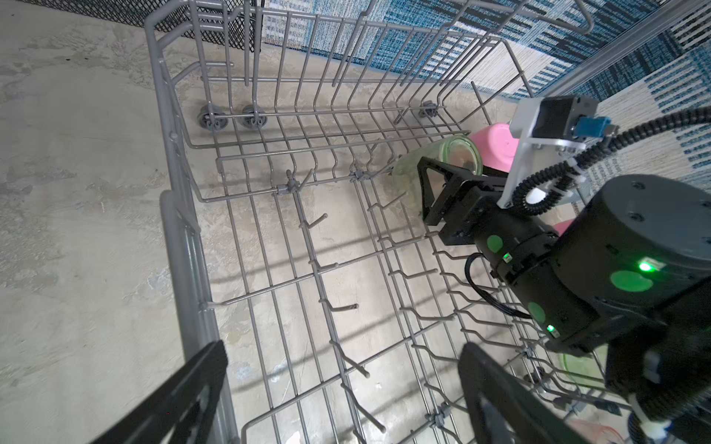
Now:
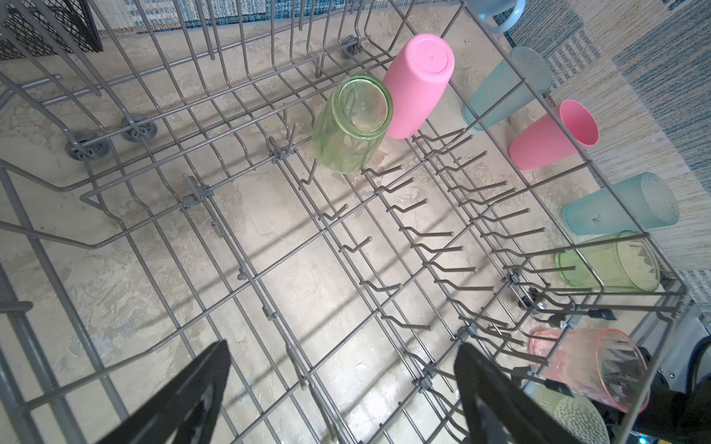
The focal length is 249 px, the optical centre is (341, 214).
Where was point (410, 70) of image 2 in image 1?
[489, 147]
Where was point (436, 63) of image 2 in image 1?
[509, 149]
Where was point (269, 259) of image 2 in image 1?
[325, 261]
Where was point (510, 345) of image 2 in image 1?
hidden
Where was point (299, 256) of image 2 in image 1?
[352, 267]
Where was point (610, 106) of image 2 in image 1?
hidden
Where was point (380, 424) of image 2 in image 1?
out of view
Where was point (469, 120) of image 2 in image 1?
hidden
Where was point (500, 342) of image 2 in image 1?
hidden
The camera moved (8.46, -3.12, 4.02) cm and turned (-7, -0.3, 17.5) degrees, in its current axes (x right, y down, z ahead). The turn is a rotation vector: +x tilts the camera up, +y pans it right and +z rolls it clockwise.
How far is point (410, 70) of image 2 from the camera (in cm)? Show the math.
Match in image 1: (489, 147)
Lens distortion: small, but non-square pixels can throw off triangulation
Estimated depth ≈ 26.5 cm
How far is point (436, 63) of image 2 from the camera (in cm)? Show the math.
Match in image 1: (509, 149)
Lens distortion: small, but non-square pixels can throw off triangulation
Estimated depth ≈ 26.8 cm
